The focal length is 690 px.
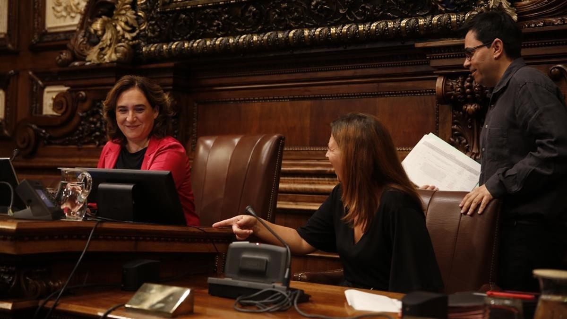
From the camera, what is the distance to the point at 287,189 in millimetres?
3498

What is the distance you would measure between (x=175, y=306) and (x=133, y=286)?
0.38m

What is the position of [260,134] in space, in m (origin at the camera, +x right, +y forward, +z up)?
(-0.10, 2.91, 0.11)

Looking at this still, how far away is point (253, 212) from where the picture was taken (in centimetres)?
178

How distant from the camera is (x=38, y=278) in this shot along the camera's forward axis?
5.50 feet

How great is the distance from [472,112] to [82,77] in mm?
2456

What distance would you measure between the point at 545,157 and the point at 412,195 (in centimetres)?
58

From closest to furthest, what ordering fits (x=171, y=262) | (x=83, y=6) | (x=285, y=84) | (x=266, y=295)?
(x=266, y=295) < (x=171, y=262) < (x=285, y=84) < (x=83, y=6)

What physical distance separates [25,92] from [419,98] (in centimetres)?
290

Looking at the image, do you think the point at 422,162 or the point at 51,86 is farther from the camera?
the point at 51,86

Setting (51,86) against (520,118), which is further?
(51,86)

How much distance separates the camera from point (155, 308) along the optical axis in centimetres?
145

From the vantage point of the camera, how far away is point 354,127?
2203 millimetres

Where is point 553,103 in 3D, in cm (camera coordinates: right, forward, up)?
(97, 248, 20)

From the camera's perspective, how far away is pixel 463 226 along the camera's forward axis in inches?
91.7

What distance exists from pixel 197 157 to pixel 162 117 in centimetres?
23

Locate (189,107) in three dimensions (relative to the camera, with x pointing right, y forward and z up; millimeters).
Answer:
(-559, 4078, 308)

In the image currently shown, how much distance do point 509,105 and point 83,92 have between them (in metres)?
2.71

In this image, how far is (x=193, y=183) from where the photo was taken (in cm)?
303

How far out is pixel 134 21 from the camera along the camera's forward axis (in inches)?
162

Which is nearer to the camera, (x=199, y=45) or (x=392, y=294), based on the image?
(x=392, y=294)

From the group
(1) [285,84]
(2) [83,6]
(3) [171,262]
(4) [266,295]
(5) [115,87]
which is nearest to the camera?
(4) [266,295]

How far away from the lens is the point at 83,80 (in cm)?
427
